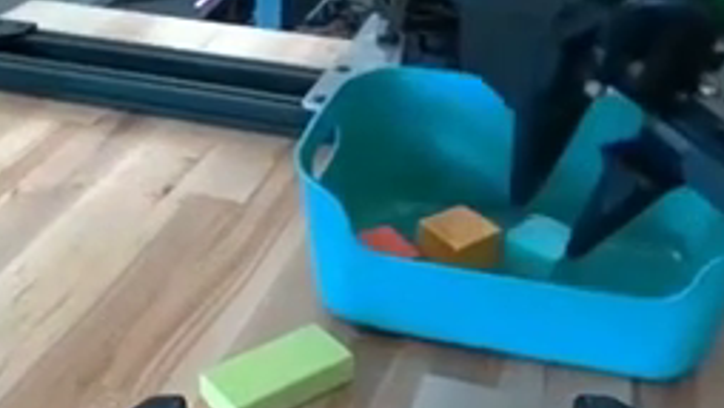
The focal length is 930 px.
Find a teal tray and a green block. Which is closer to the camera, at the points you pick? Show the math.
Teal tray: at (403, 144), depth ≈ 50.8 cm
Green block: at (272, 378), depth ≈ 38.8 cm
Comparison: 38.8 < 50.8
Closer to the camera: green block
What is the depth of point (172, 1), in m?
1.79
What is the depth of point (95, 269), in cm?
47.7
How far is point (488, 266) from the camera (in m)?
0.46
